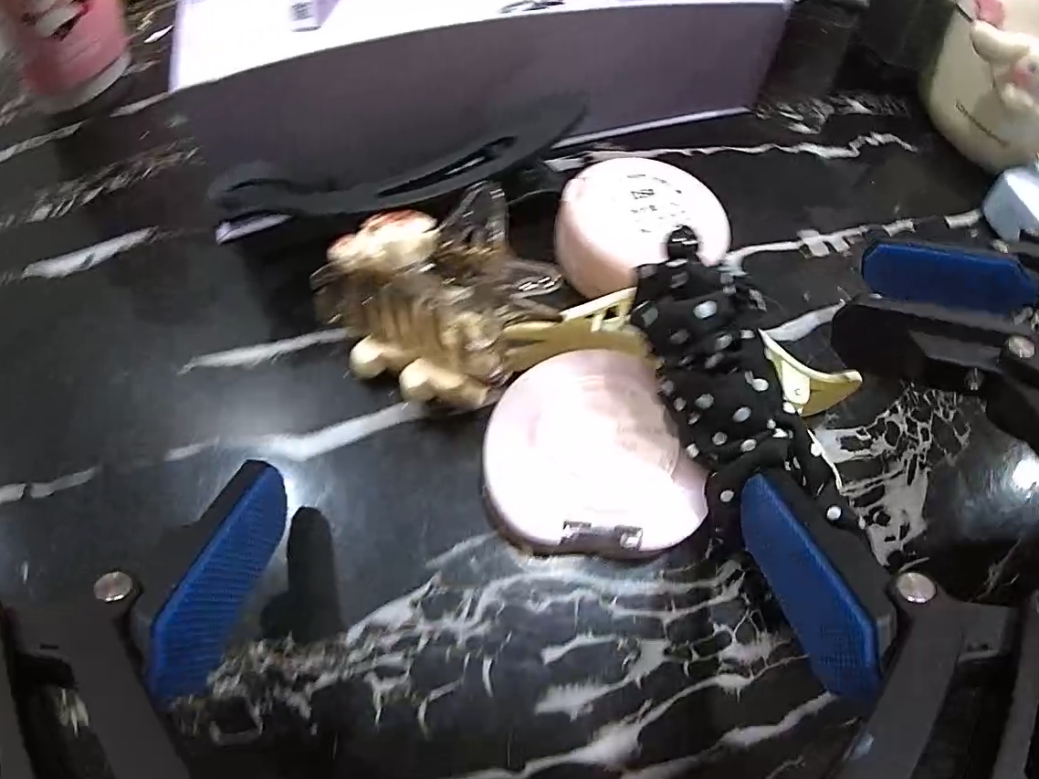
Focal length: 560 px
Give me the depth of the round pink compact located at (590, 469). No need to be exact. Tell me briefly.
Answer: Somewhere near 0.12 m.
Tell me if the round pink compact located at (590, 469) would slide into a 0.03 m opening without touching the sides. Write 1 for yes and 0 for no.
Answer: 0
